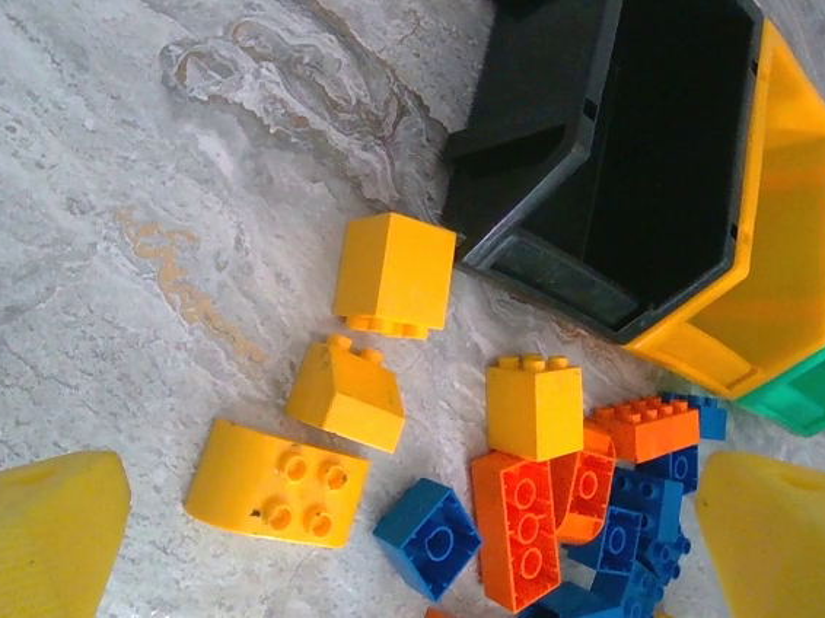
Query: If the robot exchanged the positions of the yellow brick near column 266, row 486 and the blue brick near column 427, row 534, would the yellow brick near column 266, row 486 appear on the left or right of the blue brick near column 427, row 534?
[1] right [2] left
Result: 1
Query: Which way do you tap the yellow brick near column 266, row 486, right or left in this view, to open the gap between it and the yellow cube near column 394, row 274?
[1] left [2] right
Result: 1
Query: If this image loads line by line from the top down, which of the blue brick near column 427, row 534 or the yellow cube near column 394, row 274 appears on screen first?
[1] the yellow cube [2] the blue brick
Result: 1
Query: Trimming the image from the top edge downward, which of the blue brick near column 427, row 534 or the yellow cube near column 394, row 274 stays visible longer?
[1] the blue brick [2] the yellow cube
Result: 1
